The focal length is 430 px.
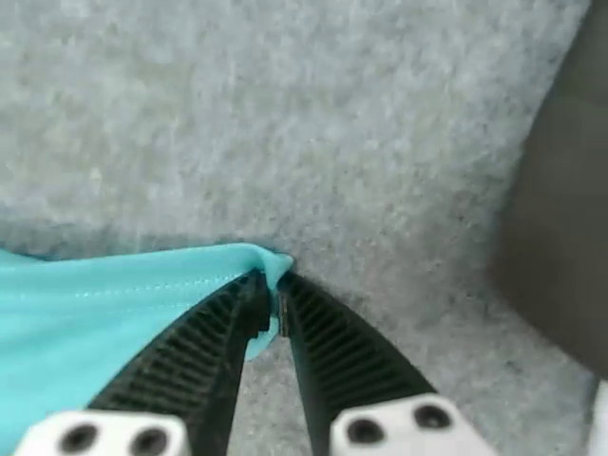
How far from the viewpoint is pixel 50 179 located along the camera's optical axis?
109 millimetres

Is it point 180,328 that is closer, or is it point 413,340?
point 180,328

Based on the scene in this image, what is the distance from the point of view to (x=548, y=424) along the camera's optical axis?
0.452 feet

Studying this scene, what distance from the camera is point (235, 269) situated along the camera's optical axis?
0.117 meters

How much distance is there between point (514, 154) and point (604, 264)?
0.033 m

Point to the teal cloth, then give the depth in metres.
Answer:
(96,295), 0.119 metres

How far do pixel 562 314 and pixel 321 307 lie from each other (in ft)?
0.170

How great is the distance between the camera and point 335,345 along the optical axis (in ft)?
0.318

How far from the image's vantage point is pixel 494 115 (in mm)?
100

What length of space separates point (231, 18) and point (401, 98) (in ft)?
0.136

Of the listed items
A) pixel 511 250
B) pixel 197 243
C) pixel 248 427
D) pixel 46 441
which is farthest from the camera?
pixel 248 427

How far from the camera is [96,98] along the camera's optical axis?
0.331 feet

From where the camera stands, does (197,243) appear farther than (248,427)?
No

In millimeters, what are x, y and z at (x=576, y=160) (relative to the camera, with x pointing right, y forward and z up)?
(54, 84, 12)

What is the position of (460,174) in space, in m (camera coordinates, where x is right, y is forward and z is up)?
(0.039, 0.106, 0.012)

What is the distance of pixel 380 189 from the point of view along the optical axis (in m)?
0.108

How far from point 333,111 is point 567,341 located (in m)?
0.070

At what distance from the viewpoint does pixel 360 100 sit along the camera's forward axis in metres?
0.100
